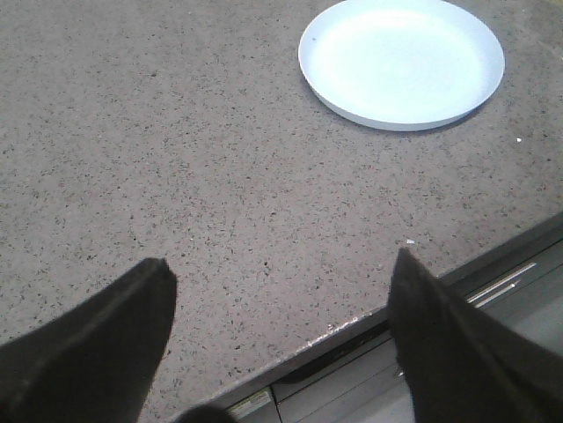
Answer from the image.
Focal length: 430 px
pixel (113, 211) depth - 33.5 cm
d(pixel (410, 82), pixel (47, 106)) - 33.7 cm
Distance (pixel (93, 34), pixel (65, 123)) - 13.1 cm
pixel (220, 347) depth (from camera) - 27.3 cm
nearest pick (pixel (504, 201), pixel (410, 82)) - pixel (504, 201)
